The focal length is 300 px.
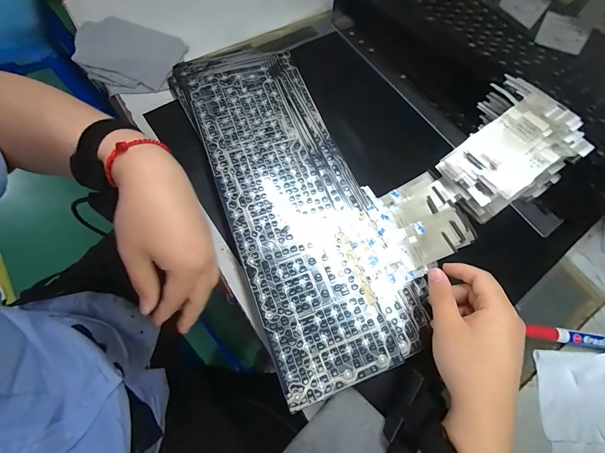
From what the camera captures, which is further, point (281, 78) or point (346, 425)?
point (281, 78)

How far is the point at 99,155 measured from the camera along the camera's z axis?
25.7 centimetres

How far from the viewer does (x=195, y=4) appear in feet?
1.634

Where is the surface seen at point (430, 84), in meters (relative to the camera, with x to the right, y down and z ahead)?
(0.198, -0.222, 0.472)

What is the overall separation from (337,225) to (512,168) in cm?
20.7

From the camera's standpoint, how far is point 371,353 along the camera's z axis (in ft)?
1.001

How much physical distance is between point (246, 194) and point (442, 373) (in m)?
0.268

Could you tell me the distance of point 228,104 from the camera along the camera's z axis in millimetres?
408

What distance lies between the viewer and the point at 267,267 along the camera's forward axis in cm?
33.1

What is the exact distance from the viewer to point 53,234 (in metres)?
1.192

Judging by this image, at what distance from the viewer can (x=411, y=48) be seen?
0.454 meters

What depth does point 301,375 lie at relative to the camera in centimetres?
29.3

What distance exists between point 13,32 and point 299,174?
52.58 inches

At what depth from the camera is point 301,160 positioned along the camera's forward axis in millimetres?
384

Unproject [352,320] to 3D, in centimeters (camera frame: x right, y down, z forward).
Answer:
(5.2, 9.7, 31.5)

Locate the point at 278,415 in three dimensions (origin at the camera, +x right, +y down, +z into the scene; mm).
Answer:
(-43, 337, 541)

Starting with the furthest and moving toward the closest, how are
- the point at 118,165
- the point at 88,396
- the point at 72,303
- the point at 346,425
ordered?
the point at 72,303 → the point at 88,396 → the point at 346,425 → the point at 118,165

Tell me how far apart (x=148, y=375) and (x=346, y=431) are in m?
0.304

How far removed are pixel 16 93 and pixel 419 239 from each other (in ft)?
1.393

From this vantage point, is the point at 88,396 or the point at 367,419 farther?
the point at 88,396

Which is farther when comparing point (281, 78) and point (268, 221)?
point (281, 78)

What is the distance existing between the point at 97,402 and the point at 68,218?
1121 millimetres

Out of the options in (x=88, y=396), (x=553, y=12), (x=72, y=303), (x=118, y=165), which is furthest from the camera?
(x=72, y=303)
